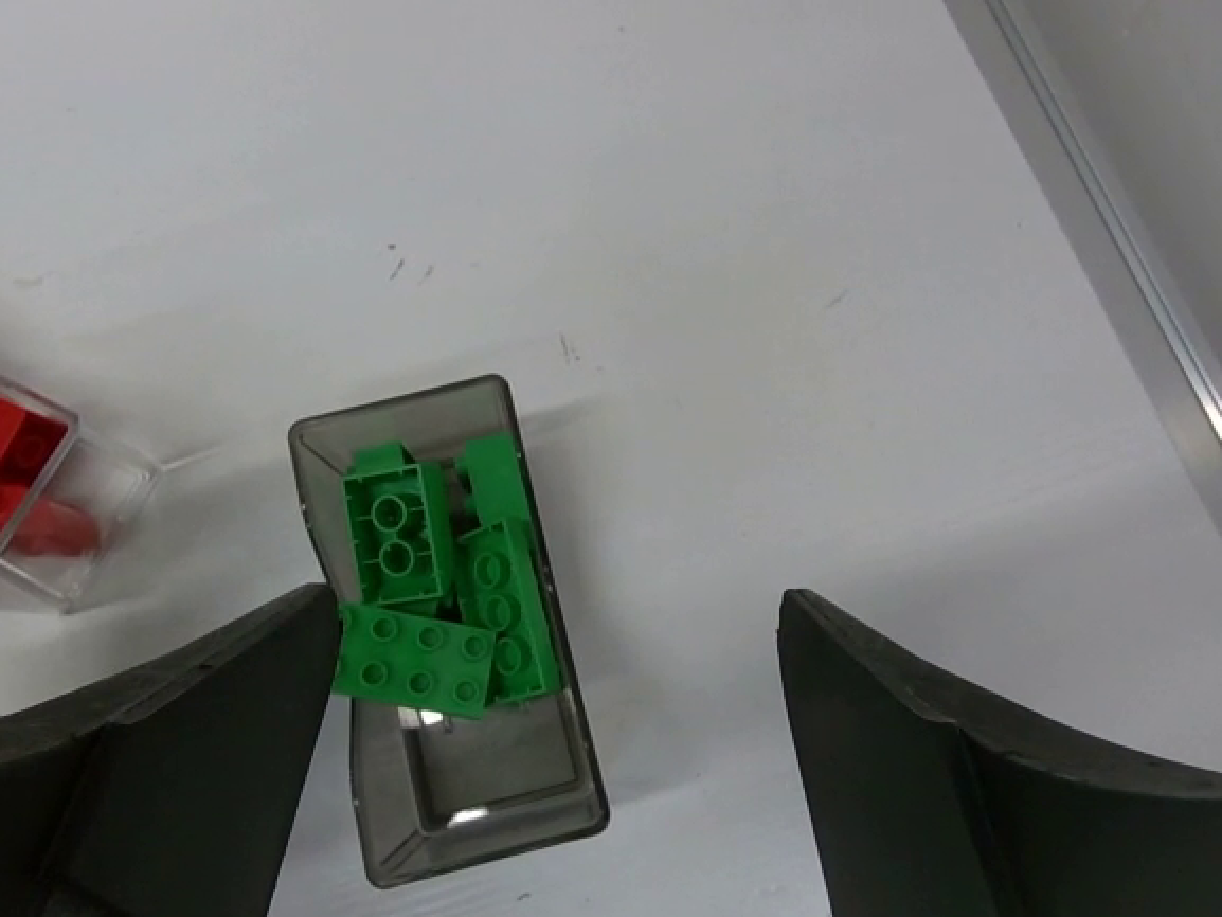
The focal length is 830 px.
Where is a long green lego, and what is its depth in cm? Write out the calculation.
Position in the image: (401, 657)
Edges: (405, 706), (422, 617)
Span in the image = sqrt((422 - 405)**2 + (706 - 617)**2) = 91 px
Real span ~ 3.1 cm
Distance = focal length * real span / span in the image = 830 * 3.1 / 91 = 28.3 cm
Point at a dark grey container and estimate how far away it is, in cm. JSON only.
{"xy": [452, 793], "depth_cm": 32.7}
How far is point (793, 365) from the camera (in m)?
0.364
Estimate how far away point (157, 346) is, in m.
0.369
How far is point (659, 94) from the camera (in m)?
0.394
